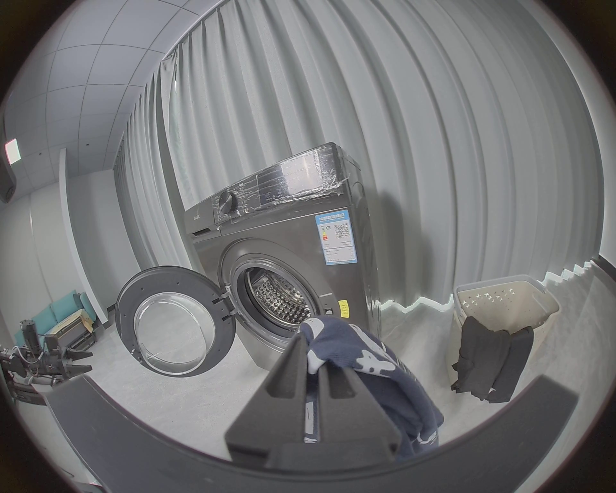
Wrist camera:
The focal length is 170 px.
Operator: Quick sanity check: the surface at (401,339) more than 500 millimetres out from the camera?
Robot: yes
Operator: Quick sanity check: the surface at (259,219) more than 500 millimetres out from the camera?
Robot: no
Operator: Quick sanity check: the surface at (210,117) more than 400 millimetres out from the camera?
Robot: yes
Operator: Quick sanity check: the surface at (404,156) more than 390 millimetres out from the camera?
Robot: yes
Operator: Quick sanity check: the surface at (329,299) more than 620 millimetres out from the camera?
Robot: no
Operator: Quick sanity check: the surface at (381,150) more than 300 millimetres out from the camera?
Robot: yes
